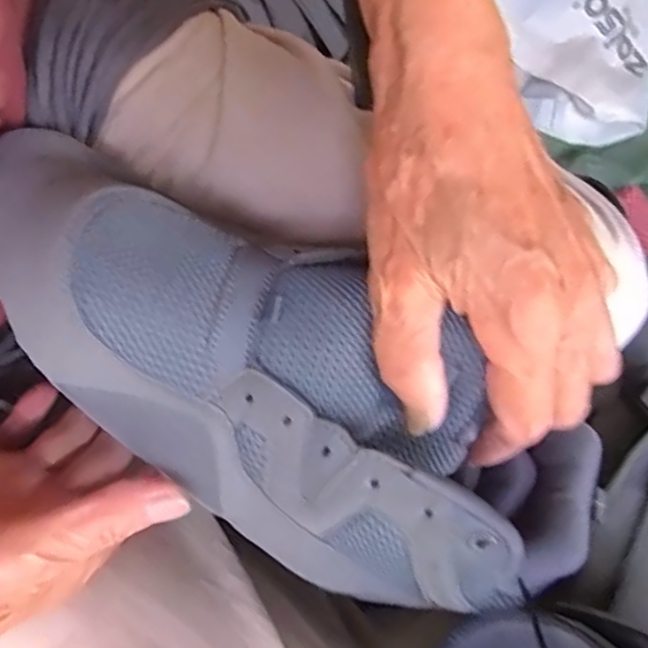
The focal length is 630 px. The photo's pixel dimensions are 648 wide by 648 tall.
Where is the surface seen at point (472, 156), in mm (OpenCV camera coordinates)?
(47, -53, 203)

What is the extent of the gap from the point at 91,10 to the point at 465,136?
191mm

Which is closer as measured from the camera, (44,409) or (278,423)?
(278,423)

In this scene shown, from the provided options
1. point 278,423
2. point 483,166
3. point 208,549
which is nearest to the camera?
point 483,166

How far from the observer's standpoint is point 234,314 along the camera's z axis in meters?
0.224

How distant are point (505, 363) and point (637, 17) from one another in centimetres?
68.3

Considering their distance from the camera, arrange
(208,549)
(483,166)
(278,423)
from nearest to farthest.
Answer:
(483,166) → (278,423) → (208,549)

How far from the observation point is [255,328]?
22.4 centimetres

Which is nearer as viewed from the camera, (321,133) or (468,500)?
(468,500)

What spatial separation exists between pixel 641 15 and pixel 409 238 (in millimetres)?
689

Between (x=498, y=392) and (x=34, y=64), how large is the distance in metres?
0.244

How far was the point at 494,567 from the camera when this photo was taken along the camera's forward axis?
0.732ft

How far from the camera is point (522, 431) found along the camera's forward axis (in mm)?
233

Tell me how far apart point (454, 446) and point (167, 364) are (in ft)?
0.371

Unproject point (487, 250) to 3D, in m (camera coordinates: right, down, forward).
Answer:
(0.052, -0.023, 0.205)

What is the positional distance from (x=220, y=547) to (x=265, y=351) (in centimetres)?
11.3

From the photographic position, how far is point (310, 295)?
231mm

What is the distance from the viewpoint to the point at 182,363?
0.219 metres

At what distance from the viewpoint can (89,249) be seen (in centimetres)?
21.1

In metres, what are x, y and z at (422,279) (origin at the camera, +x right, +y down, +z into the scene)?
(0.032, -0.015, 0.212)

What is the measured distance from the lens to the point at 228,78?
29.3 cm

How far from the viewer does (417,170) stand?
20.6cm
